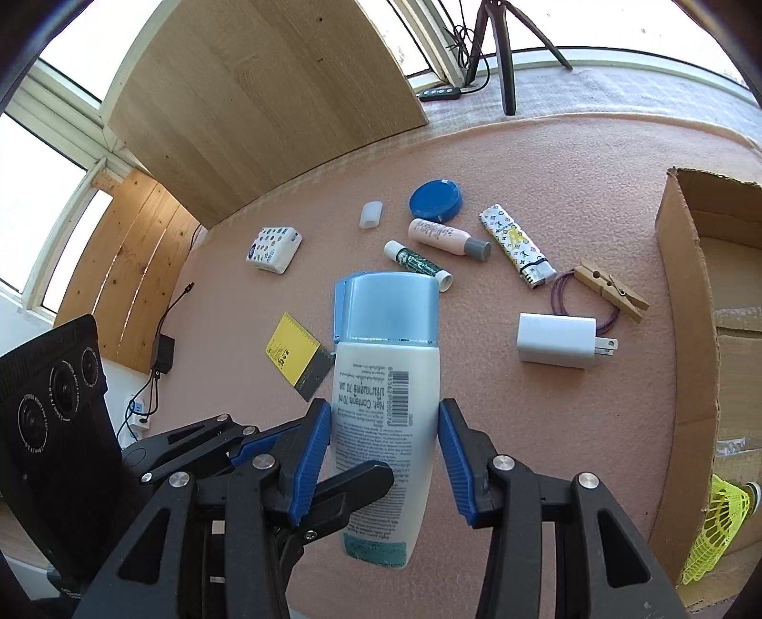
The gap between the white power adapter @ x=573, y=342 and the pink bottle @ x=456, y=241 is 3 inches.
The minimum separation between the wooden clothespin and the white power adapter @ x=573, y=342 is 1 inch.
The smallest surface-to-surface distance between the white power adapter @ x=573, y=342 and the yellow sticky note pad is 7 inches.
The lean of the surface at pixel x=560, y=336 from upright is 86°.
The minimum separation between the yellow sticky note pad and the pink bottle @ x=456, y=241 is 5 inches.
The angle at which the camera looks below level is 51°.
